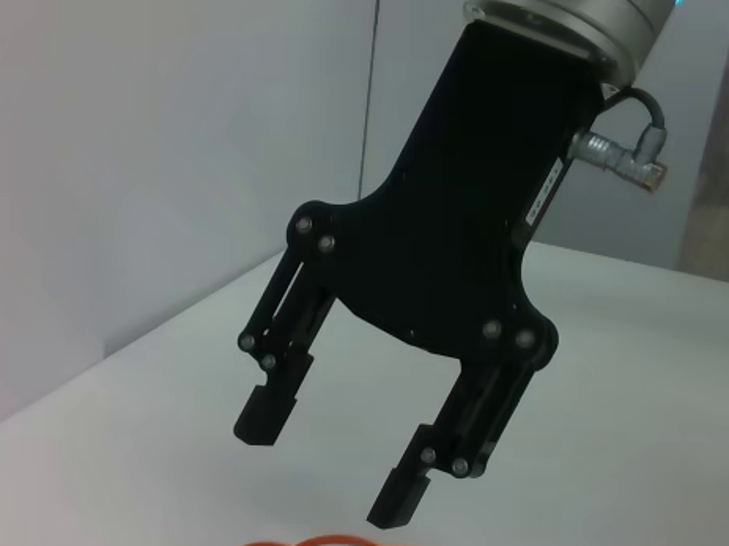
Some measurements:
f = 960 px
(1) How far does the camera sit from the spot at (281, 159)?
A) 24.9 cm B) 43.5 cm C) 75.9 cm
Solution: C
(2) Estimate depth: the spot at (358, 400).
A) 123.5 cm B) 57.9 cm
Solution: B
(3) What's the distance to the spot at (84, 265) from the camera position?
A) 56.5 cm B) 79.4 cm
Solution: A
(4) So how far is the spot at (358, 400) from the spot at (312, 154)?
A) 18.2 cm B) 75.2 cm C) 29.2 cm D) 46.8 cm
Solution: C
